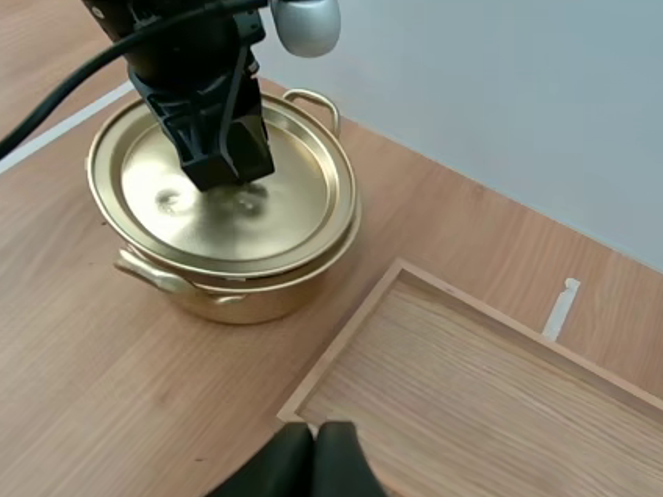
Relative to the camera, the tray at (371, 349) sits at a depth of 43 cm.
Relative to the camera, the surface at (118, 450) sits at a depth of 37 cm.
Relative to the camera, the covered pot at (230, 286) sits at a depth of 37 cm.
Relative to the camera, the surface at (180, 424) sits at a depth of 39 cm.
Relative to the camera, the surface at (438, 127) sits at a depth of 55 cm.
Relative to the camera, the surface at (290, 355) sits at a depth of 43 cm.
